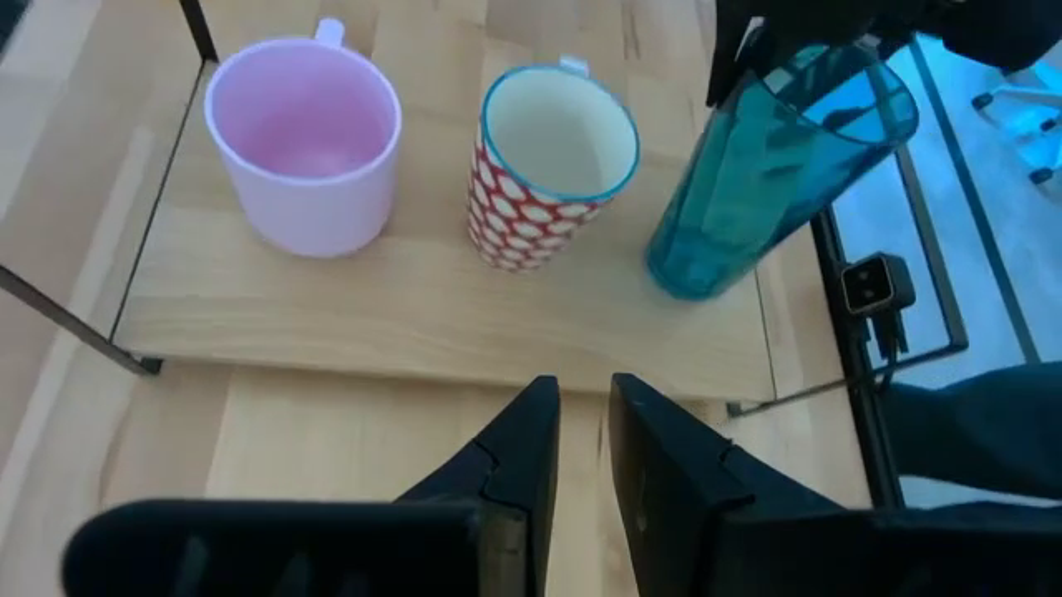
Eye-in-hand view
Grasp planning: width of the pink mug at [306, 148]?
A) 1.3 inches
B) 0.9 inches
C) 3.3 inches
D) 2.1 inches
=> C) 3.3 inches
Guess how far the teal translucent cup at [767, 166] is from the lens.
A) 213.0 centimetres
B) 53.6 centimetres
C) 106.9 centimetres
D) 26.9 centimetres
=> D) 26.9 centimetres
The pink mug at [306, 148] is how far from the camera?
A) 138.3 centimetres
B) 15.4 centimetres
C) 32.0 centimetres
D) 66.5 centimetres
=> C) 32.0 centimetres
